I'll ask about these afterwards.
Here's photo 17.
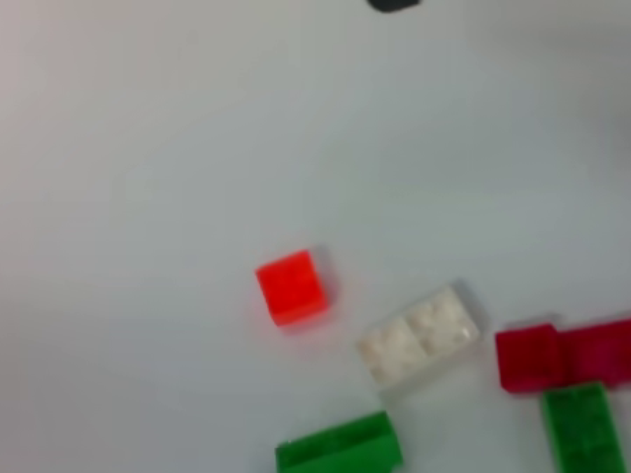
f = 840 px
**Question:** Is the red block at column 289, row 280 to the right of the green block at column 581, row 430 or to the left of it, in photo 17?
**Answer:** left

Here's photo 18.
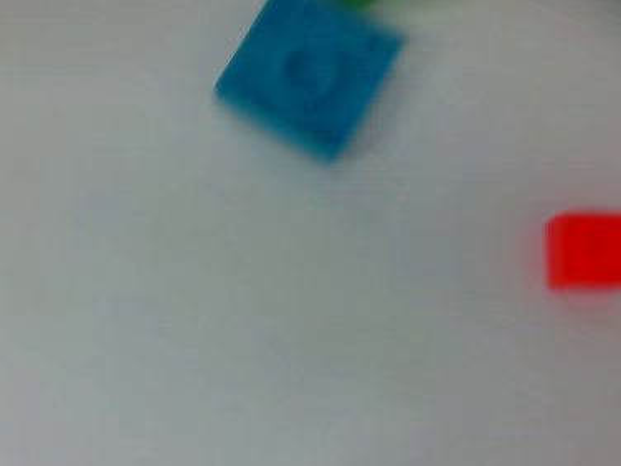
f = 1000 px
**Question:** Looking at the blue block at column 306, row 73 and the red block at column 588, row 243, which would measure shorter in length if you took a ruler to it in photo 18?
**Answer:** red block

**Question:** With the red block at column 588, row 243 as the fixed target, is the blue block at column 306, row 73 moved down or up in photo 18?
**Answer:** down

